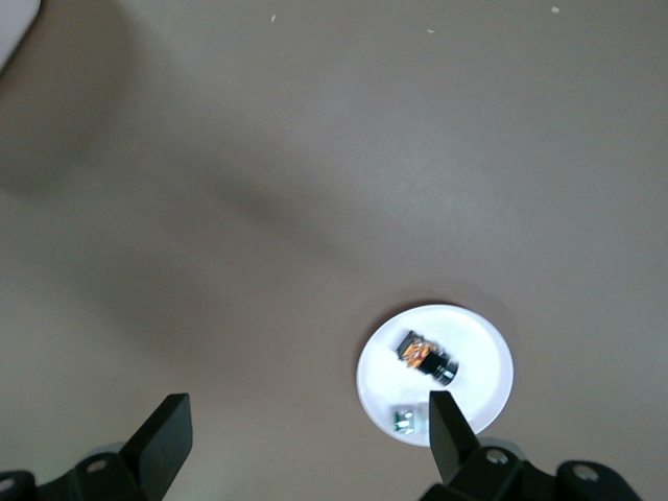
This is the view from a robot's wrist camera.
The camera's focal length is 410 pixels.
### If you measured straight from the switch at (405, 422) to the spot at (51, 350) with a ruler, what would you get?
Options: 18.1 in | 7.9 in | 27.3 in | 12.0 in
18.1 in

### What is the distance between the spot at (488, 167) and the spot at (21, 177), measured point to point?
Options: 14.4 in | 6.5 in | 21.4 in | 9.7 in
21.4 in

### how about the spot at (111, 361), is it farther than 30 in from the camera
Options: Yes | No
No

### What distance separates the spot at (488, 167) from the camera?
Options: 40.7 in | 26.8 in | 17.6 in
17.6 in

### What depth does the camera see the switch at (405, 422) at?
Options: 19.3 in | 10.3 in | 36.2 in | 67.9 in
19.3 in

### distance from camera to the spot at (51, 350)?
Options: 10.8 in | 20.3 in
20.3 in

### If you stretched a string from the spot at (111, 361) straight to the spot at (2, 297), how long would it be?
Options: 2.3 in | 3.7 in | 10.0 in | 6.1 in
6.1 in

